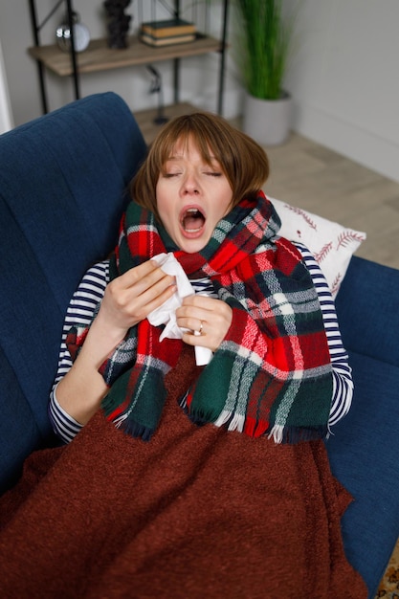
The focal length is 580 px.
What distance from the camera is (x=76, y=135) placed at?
1333 mm

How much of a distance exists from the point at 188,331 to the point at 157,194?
0.32 metres

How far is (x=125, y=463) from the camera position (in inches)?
41.1

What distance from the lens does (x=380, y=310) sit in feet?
5.03

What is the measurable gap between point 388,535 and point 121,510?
543 mm

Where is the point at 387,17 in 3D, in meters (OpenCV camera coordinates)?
(0.94, -1.40, 2.90)

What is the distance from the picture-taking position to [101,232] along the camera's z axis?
1.36m

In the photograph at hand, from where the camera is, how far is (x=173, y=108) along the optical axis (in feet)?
11.7

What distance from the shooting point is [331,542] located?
106 cm

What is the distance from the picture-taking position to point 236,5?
3332 millimetres

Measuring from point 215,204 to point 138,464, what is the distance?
1.81 feet

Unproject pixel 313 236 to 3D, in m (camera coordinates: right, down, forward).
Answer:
(0.31, -0.17, 1.57)

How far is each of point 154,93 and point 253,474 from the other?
117 inches

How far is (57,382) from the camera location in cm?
119

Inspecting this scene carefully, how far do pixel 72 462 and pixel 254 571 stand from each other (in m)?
0.36

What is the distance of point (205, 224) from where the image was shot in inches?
48.8

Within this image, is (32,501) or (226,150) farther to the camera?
(226,150)

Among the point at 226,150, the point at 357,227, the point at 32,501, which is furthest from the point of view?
the point at 357,227

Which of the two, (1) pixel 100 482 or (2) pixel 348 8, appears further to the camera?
(2) pixel 348 8

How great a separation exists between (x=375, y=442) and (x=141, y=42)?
8.35 ft

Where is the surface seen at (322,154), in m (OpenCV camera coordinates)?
(0.73, -0.86, 3.45)

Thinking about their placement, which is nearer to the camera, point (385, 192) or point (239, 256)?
point (239, 256)

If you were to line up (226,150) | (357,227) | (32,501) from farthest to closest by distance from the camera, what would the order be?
1. (357,227)
2. (226,150)
3. (32,501)
